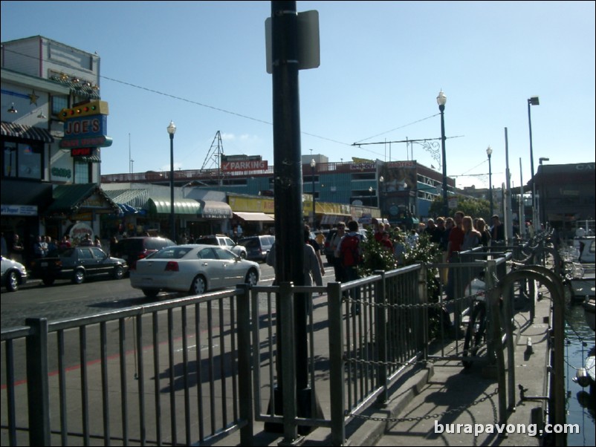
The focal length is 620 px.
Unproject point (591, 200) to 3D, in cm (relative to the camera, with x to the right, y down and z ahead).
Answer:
(1241, -99, 2602)

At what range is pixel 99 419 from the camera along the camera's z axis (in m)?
3.16

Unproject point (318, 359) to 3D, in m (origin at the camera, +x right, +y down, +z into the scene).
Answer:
(0.24, 1.62, 7.38)

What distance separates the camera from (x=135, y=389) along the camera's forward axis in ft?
11.3

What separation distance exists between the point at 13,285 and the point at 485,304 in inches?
724

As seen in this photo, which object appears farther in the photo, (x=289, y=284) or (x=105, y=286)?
(x=105, y=286)

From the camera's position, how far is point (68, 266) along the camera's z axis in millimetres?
22750

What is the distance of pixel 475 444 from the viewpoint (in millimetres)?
4707

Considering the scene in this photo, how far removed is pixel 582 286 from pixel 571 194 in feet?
41.7

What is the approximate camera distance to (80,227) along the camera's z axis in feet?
103

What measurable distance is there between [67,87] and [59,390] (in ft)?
100

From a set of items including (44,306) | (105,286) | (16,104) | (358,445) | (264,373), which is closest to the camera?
(358,445)

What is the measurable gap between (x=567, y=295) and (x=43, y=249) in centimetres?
2161

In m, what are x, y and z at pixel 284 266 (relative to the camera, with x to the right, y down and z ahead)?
(-0.12, 0.36, 5.16)

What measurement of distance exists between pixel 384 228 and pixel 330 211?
159 feet

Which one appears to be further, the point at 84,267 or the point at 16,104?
the point at 16,104

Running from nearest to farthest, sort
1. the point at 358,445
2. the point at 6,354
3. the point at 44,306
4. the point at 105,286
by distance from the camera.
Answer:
the point at 6,354 → the point at 358,445 → the point at 44,306 → the point at 105,286

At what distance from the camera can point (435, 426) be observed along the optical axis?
5062mm

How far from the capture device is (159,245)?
25844mm

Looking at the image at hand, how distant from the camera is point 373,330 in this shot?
5.54 metres

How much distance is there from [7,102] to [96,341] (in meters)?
28.3

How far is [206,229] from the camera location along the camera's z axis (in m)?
42.8
